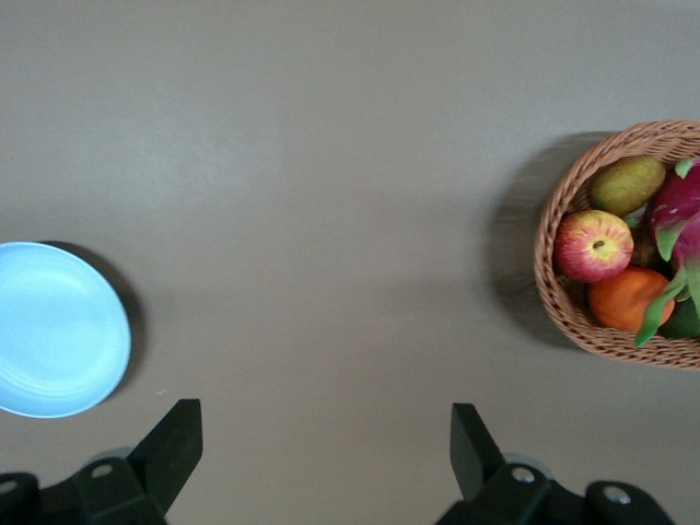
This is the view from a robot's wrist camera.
Relative to the apple, does the gripper go away from or toward it when sliding slightly left in the camera's view? Answer: away from
To get the apple out of the picture by the shortest sideways route, do I slide it right or left? Answer: right
With pixel x growing to the right, is the gripper's x-coordinate larger or smaller than the orange fruit at (x=620, y=298)'s in the camera image? Answer: smaller
Swiping the yellowish-green lumpy fruit at (x=628, y=183) toward the gripper: left or right, from the camera's view? Answer: left
